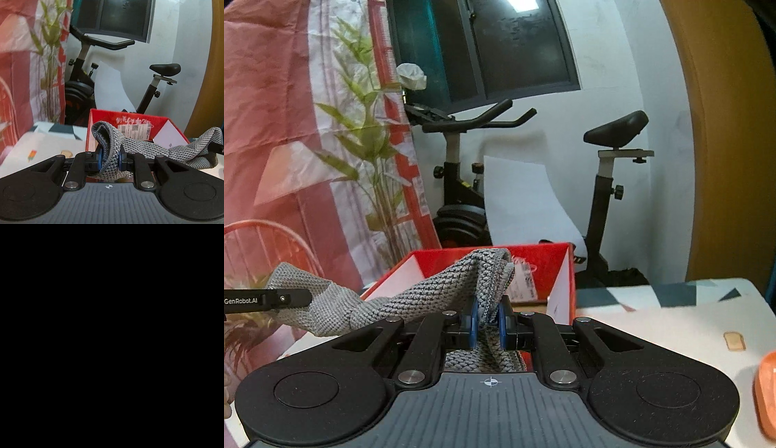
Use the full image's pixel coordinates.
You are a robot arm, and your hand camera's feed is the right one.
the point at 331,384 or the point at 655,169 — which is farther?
the point at 655,169

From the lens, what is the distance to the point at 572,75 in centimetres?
102.3

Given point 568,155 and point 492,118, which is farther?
point 568,155

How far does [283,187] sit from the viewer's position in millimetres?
441

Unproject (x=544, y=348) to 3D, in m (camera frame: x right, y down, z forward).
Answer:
(0.017, 0.031, 0.071)

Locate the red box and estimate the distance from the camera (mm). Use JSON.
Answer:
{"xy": [552, 255], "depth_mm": 422}

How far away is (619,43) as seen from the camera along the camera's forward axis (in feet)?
2.499

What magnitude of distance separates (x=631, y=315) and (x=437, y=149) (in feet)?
3.496

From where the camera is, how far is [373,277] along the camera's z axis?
72.0 cm

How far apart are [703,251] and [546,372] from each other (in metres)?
0.677

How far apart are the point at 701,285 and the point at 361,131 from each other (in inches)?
37.76

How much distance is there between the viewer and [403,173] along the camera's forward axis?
836 mm

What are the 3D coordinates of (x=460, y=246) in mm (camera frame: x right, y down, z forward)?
(-117, 23, 1095)

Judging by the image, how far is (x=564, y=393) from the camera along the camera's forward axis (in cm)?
5.0

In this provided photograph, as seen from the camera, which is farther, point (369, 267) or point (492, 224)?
point (492, 224)

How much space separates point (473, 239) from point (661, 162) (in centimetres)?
82.0

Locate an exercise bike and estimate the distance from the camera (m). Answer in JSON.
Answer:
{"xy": [465, 193], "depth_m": 1.011}

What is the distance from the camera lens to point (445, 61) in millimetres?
1247

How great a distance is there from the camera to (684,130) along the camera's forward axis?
495 millimetres
